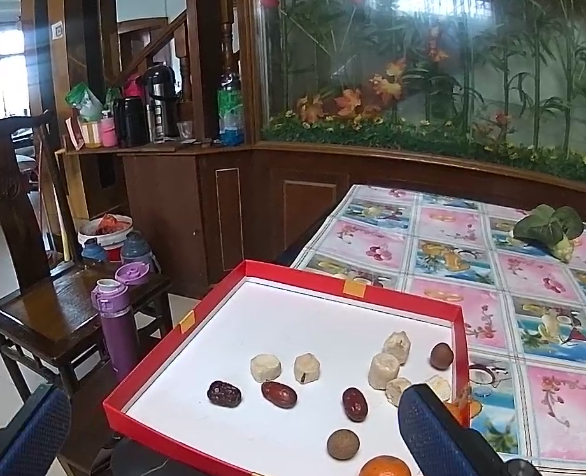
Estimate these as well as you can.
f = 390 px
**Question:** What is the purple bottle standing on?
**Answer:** A dark wooden chair or bench

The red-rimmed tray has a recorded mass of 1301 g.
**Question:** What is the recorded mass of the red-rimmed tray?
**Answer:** 1301 g

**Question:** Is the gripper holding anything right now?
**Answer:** No, the gripper's jaws are apart and nothing is held between them.

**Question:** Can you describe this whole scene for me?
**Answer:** A white tray with a red rim holds dried dates, pale chunky pieces, round brown items and an orange fruit. Beside it is a table with a colourful patterned cloth and a leafy green vegetable on it. Behind are dark wooden furniture, a counter with flasks and bottles, and a glass panel decorated with plants and flowers.

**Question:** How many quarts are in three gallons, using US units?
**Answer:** There are 12 quarts in three US gallons.

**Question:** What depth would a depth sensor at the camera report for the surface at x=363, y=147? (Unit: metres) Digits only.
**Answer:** 1.51

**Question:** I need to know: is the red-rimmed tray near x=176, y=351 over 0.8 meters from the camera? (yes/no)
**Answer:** no

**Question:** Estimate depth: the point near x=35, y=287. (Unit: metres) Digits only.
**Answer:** 0.96

